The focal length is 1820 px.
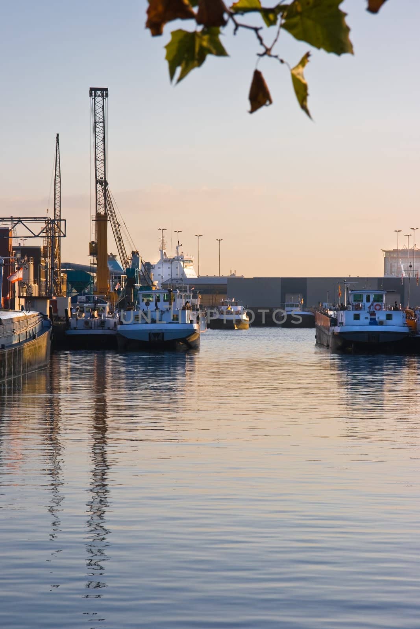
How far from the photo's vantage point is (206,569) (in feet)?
88.5

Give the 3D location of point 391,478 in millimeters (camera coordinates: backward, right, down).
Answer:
(-42812, 4269, 3858)

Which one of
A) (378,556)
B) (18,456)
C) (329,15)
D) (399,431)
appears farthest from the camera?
(399,431)

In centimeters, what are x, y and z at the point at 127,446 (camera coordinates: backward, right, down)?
(-5359, -242, 389)

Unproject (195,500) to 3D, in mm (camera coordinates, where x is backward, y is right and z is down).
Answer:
(-37031, -296, 3784)

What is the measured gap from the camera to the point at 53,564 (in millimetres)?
27609

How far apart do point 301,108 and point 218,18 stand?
86 cm

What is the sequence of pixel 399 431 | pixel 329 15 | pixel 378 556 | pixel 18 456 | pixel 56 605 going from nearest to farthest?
pixel 329 15
pixel 56 605
pixel 378 556
pixel 18 456
pixel 399 431

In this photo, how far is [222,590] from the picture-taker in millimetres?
24953

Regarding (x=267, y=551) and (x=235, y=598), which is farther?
(x=267, y=551)

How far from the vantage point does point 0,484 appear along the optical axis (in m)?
41.3

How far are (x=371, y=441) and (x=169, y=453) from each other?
8829 mm

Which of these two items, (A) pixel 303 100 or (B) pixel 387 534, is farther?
(B) pixel 387 534

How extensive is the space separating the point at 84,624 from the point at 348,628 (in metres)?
3.23

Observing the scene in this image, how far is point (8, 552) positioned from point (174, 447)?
24392 mm

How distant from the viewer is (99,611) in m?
23.4

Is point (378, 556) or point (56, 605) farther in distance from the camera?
point (378, 556)

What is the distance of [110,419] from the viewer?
68687mm

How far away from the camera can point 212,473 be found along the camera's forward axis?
1722 inches

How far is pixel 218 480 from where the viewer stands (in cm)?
4162

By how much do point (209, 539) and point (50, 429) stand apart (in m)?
31.6

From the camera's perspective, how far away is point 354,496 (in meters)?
38.3

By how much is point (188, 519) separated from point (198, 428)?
29157mm
